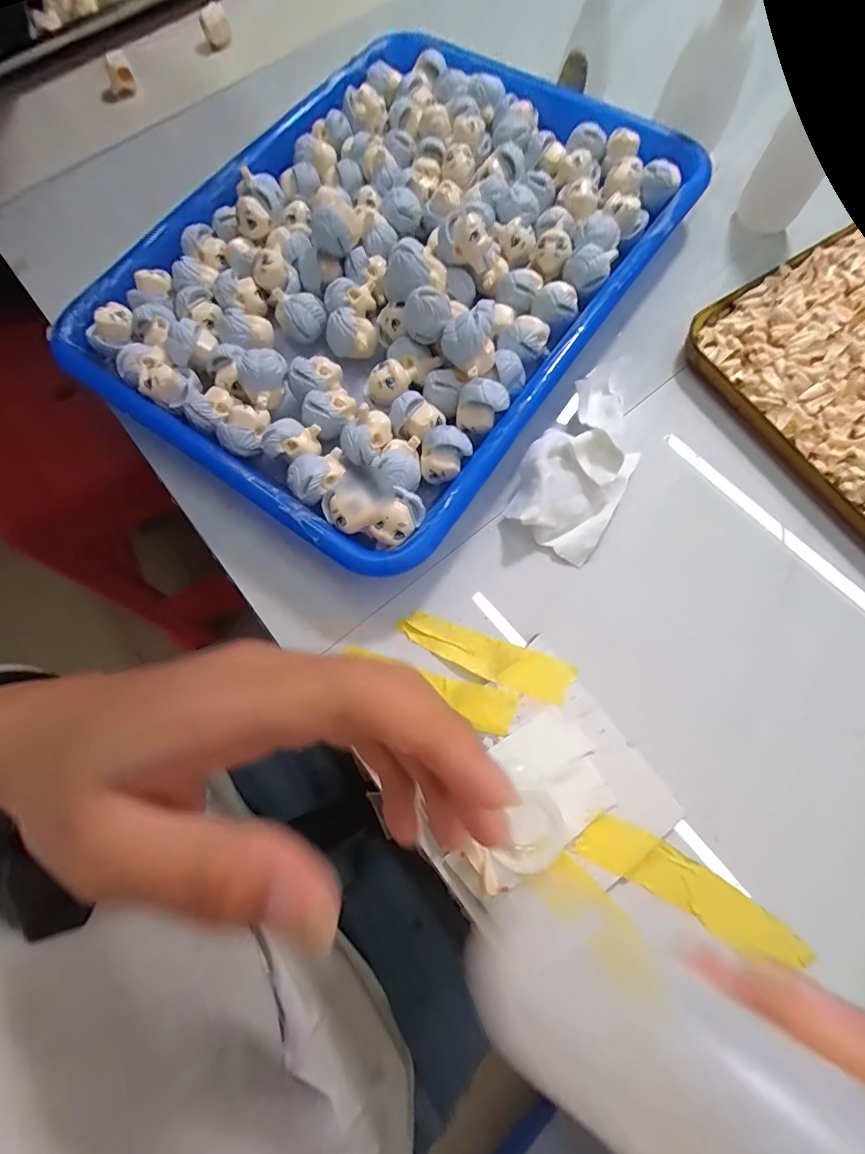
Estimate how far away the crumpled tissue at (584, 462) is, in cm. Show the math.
Edge pixels: (624, 362), (535, 541)
True size ~ 10.3 cm
Apparent size = sqrt((624 - 535)**2 + (541 - 362)**2) = 200 px
Focal length ~ 450 px
Depth = focal length * true size / apparent size = 450 * 10.3 / 200 = 23.2 cm
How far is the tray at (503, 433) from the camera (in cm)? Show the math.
Edge pixels: (533, 75), (224, 484)
True size ~ 29.7 cm
Apparent size = sqrt((533 - 224)**2 + (484 - 75)**2) = 513 px
Depth = focal length * true size / apparent size = 450 * 29.7 / 513 = 26.1 cm
